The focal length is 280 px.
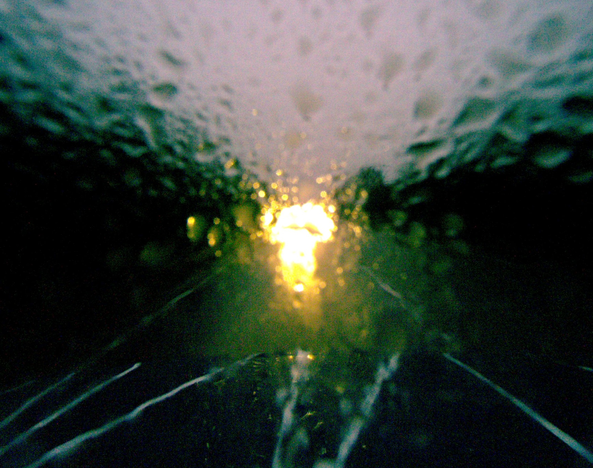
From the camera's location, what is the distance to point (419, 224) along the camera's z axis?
20.8 metres

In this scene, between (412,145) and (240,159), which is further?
(240,159)

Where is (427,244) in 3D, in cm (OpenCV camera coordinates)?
(591, 46, 1251)

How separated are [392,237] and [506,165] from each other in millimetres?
8058

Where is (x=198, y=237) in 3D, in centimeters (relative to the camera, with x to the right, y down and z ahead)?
(-723, 19, 2082)

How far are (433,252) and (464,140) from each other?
35.0 feet

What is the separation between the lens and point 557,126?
11713mm

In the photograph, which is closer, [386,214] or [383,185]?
[386,214]

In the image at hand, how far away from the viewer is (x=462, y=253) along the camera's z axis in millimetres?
9809

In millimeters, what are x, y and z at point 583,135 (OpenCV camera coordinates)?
(11520, -3943, 10608)

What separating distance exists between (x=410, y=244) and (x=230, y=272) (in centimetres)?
875

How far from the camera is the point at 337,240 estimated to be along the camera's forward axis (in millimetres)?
15235

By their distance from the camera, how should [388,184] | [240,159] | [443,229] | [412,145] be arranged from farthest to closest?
1. [240,159]
2. [388,184]
3. [412,145]
4. [443,229]

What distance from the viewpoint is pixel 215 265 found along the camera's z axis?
365 inches

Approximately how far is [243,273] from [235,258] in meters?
2.81

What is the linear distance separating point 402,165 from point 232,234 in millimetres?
18677

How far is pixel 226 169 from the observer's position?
2543 inches

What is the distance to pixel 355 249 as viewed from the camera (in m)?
11.6

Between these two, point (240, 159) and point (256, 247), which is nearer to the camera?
point (256, 247)

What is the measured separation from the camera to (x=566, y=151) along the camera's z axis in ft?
33.7

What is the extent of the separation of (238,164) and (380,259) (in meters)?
73.7

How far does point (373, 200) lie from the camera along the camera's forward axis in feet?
142

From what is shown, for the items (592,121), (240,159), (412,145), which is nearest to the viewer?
(592,121)
